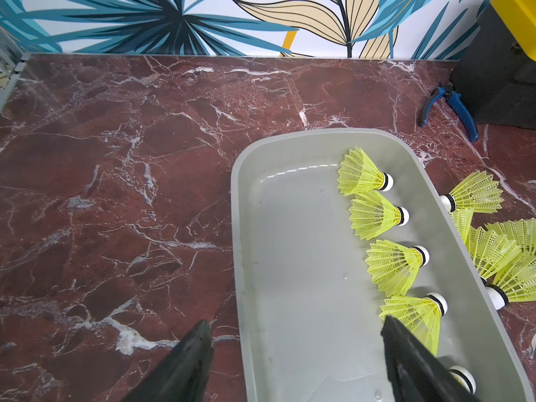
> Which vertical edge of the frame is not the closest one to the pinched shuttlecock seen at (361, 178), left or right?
left
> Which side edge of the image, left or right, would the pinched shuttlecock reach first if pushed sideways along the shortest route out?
right
